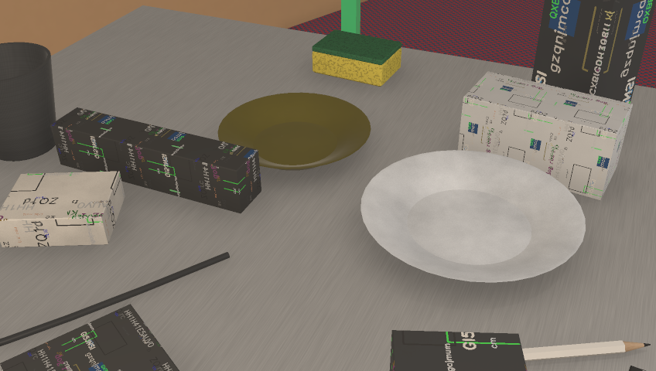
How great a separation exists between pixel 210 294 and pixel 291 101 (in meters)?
0.282

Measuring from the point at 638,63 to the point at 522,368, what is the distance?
0.446m

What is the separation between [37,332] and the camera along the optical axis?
500 millimetres

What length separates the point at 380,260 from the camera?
56.2 cm

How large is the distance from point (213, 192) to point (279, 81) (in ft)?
0.825

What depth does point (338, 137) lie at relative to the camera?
0.711 meters

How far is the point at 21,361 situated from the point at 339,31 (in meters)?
0.566

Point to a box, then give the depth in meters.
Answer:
(159, 158), 0.620 meters

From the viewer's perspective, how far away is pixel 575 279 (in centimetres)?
54.1

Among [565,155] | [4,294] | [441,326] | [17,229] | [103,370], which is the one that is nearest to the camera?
[103,370]

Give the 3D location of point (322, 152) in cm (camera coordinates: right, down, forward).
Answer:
(-0.6, -3.2, 68.9)

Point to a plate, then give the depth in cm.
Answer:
(473, 216), 60.2 cm

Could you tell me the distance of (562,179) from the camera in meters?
0.633

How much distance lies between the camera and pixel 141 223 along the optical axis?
60.6 cm

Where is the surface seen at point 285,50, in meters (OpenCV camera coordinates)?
(-0.053, -0.171, 0.900)

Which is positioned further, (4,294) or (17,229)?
(17,229)

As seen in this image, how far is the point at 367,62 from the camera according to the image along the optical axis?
2.628 feet

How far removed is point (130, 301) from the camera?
1.731ft

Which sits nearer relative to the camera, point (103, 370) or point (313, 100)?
point (103, 370)
